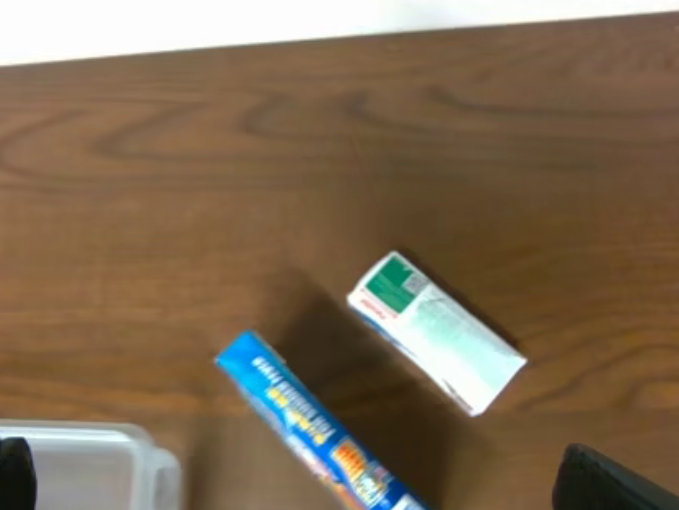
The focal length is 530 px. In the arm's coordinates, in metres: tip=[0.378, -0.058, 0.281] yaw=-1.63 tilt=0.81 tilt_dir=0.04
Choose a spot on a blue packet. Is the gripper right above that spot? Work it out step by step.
Blue packet: at (337, 457)
Where the gripper would land: (333, 494)
Error right in the image: about 0.003 m
Error up in the image: about 0.018 m
Image right, in the arm's axes = (cos(yaw), sin(yaw)) = (cos(-1.63), sin(-1.63)) = (-0.059, -0.998)
Image up, in the arm's axes = (-sin(yaw), cos(yaw)) = (0.998, -0.059)
Move = error right * image right + error up * image up = 0.003 * (-0.059, -0.998) + 0.018 * (0.998, -0.059) = (0.018, -0.004) m
Target = tip + move = (0.378, -0.058) + (0.018, -0.004) = (0.396, -0.062) m
Length of the move = sqrt(0.018^2 + (-0.004)^2) = 0.018 m
Lined up (within 0.02 m)? 0.018 < 0.02, so yes
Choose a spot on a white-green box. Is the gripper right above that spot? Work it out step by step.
White-green box: at (438, 331)
Where the gripper would land: (333, 494)
Error right in the image: about 0.071 m
Error up in the image: about 0.105 m
Image right, in the arm's axes = (cos(yaw), sin(yaw)) = (cos(-1.63), sin(-1.63)) = (-0.059, -0.998)
Image up, in the arm's axes = (-sin(yaw), cos(yaw)) = (0.998, -0.059)
Move = error right * image right + error up * image up = 0.071 * (-0.059, -0.998) + 0.105 * (0.998, -0.059) = (0.101, -0.077) m
Target = tip + move = (0.378, -0.058) + (0.101, -0.077) = (0.479, -0.135) m
Length of the move = sqrt(0.101^2 + (-0.077)^2) = 0.127 m
Lined up (within 0.02 m)? 0.127 >= 0.02, so no
